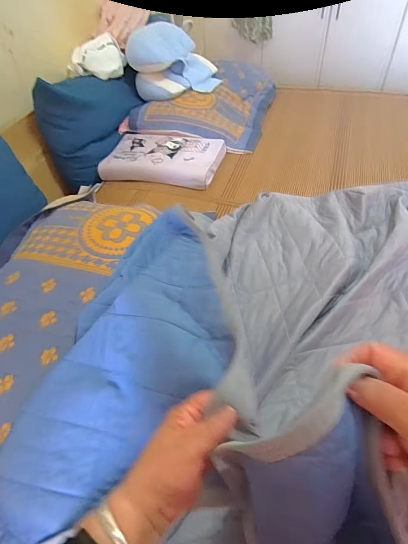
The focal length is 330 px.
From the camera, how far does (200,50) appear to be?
7.288 ft

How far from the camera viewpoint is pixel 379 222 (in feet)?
2.893

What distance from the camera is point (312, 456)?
8.27 inches

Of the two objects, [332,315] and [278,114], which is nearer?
[332,315]

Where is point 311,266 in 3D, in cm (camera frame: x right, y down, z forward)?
(26.0, -1.4, 80.8)

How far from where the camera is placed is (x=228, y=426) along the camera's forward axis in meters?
0.288

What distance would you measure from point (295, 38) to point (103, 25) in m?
1.386

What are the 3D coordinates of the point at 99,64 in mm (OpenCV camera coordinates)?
(-376, -747, 1202)

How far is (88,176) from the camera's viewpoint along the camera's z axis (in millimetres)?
1207

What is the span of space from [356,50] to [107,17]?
5.378 feet

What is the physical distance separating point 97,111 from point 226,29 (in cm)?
145.8

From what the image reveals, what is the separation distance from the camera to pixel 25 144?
1147mm

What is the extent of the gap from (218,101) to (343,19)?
137.2 centimetres

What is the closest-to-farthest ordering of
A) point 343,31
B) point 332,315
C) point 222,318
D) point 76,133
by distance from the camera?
1. point 222,318
2. point 332,315
3. point 76,133
4. point 343,31

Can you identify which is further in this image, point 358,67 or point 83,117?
point 358,67

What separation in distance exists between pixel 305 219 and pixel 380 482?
0.763 m

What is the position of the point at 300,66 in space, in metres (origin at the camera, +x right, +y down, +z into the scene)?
(0.654, -1.395, 2.260)

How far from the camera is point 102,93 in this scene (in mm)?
1198

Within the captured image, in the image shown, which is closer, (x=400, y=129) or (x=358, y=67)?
(x=400, y=129)

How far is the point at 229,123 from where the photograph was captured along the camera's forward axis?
49.74 inches

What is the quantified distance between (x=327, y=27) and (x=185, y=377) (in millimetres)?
2498

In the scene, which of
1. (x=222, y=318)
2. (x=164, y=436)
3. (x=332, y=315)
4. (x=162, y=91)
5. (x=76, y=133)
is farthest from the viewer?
(x=162, y=91)

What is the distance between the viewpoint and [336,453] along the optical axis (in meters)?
0.212
